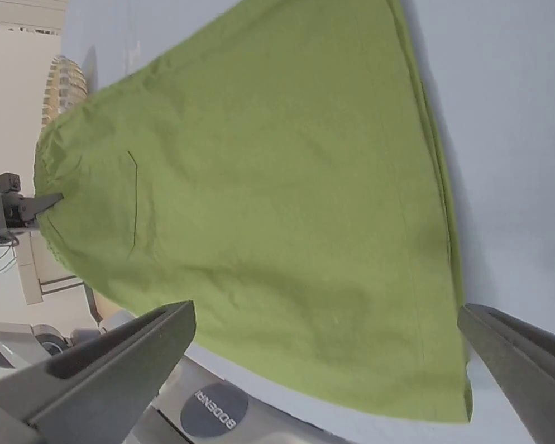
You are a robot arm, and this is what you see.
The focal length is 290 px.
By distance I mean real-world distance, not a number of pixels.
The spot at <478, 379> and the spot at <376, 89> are 161 mm apart.
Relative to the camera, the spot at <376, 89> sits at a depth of 128 mm.
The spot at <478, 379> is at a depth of 122 mm.
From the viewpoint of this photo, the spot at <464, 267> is 118 mm away.
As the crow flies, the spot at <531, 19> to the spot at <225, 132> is 197 mm.
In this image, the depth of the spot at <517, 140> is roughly 91 mm.
